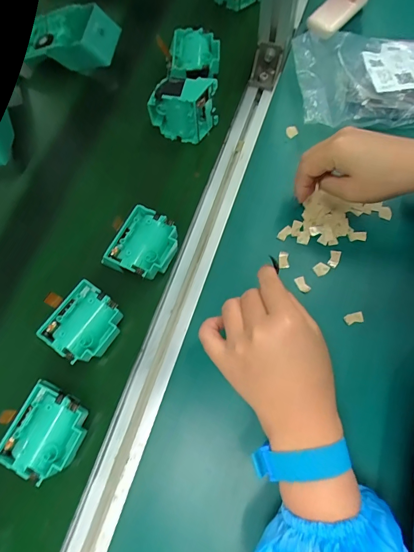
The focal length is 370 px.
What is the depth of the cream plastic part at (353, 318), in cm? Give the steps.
Endpoints: (343, 320), (363, 316)
Real size ~ 2.2 cm
Size in the image = sqrt((363 - 343)**2 + (320 - 316)**2) = 20 px
Depth = focal length * real size / size in the image = 370 * 2.2 / 20 = 40.7 cm
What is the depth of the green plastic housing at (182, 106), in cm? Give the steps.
Endpoints: (148, 115), (217, 115)
Real size ~ 8.4 cm
Size in the image = 217 - 148 = 69 px
Depth = focal length * real size / size in the image = 370 * 8.4 / 69 = 45.0 cm
